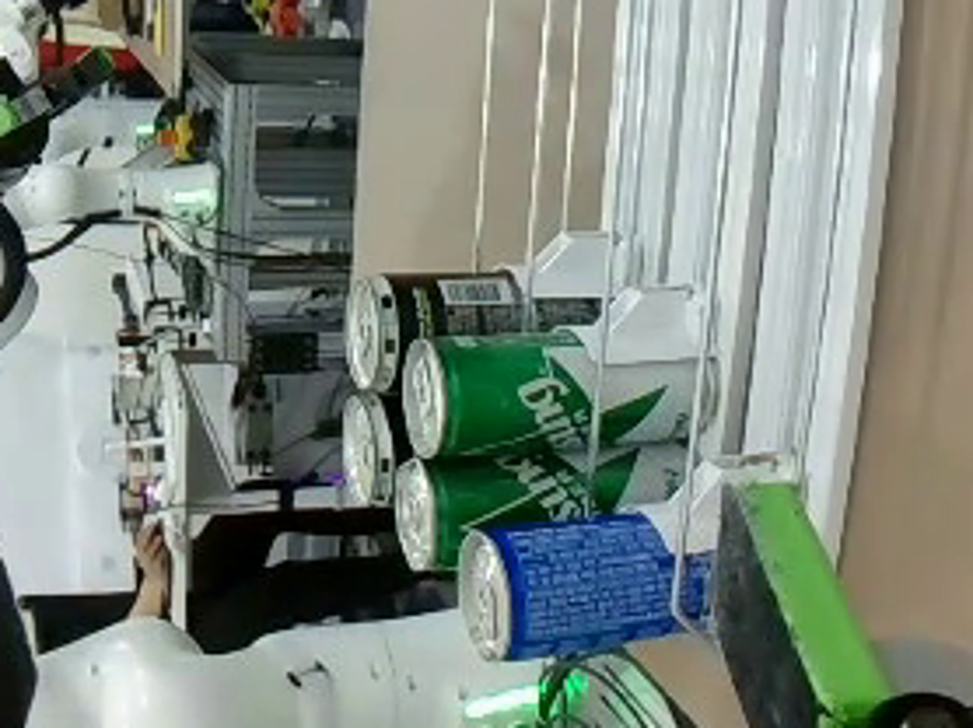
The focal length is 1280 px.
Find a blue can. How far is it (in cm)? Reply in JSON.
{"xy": [575, 586], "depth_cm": 46.1}
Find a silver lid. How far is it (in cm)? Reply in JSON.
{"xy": [481, 582], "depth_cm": 47.6}
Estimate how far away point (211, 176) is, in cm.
258.9
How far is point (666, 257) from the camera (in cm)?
61.0
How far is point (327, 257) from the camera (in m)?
3.01
